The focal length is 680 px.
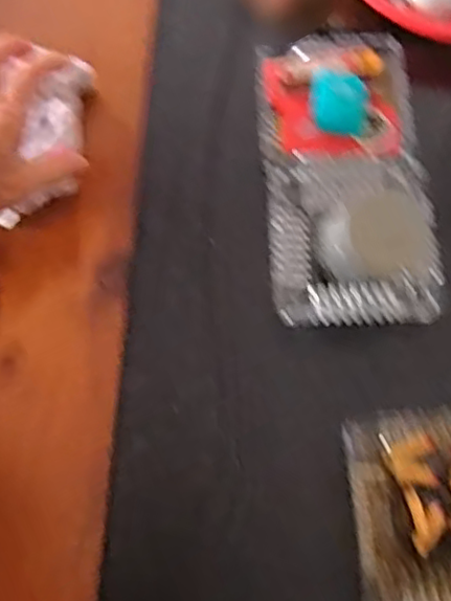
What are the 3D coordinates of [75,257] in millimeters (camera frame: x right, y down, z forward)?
(-113, -35, 535)

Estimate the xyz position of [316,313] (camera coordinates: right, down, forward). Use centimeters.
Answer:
(6.7, 0.9, 50.0)

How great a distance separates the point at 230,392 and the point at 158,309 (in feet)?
0.263

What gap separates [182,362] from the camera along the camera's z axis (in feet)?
1.649

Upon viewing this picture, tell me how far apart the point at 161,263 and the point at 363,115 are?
0.635ft

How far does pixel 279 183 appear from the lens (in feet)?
1.736

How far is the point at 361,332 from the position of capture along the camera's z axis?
0.532 m

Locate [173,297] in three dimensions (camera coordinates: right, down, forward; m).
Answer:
(-0.038, -0.003, 0.517)

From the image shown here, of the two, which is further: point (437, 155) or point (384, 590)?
point (437, 155)

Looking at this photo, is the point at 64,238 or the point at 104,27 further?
the point at 104,27

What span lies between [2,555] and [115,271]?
0.196 metres

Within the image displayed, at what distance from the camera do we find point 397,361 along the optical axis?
529 mm

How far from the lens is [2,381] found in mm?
500

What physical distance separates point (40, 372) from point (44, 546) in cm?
11.1

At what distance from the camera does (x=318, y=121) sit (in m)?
0.516

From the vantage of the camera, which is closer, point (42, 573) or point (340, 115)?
point (42, 573)

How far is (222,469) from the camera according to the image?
0.485m

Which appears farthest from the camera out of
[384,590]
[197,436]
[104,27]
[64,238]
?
[104,27]

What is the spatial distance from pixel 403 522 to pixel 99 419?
0.702 feet

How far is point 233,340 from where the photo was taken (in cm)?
51.1

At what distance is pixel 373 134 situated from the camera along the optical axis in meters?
0.513

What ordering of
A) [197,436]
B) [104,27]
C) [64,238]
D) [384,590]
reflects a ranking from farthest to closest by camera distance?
[104,27] > [64,238] > [197,436] > [384,590]

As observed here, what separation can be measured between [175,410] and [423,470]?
0.173 meters
